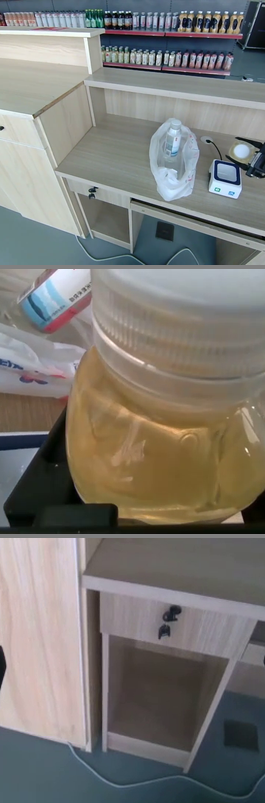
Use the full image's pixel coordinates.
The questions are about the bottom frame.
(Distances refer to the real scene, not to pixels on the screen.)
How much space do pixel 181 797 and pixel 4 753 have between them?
0.579 meters

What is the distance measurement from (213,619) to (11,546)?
388mm

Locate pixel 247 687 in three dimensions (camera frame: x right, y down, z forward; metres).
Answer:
(0.416, 0.066, 1.292)

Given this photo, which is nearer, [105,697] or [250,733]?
[105,697]

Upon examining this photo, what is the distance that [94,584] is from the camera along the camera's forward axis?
616 millimetres

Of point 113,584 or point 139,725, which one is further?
point 139,725

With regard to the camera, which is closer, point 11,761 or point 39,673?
point 39,673

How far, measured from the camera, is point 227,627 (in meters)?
0.649

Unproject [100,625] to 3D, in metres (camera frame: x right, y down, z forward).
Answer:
(-0.069, -0.091, 0.703)

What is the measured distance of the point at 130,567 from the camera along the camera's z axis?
635 millimetres

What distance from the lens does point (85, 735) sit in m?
1.000

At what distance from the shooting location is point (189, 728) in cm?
107.5

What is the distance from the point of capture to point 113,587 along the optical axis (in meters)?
0.610

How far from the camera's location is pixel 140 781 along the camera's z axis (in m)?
1.069

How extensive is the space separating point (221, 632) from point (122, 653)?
35.7 cm

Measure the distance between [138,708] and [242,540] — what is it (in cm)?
58.2

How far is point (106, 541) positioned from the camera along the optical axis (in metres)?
0.689
